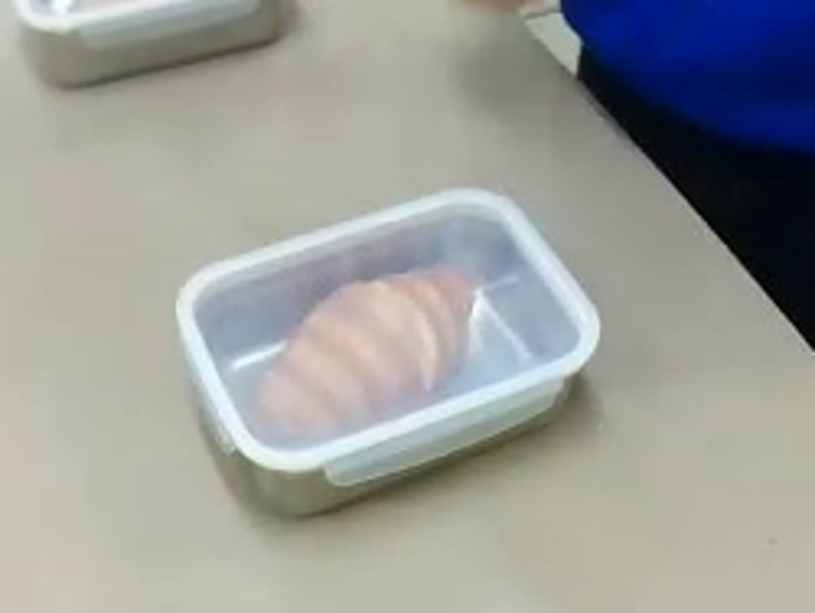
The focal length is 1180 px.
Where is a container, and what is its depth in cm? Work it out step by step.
Position in the image: (533, 327)
Edge pixels: (204, 408), (579, 284)
Apparent size = sqrt((579 - 204)^2 + (408 - 284)^2) = 395 px
Real size ≈ 19.7 cm
Depth = focal length * real size / apparent size = 1180 * 19.7 / 395 = 58.9 cm
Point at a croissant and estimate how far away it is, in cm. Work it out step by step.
Position in the image: (376, 347)
Edge pixels: (257, 387), (468, 317)
Apparent size = sqrt((468 - 257)^2 + (387 - 317)^2) = 222 px
Real size ≈ 12.1 cm
Depth = focal length * real size / apparent size = 1180 * 12.1 / 222 = 64.3 cm
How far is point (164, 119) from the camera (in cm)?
74.9
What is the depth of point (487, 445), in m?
0.593
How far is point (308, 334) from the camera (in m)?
0.606
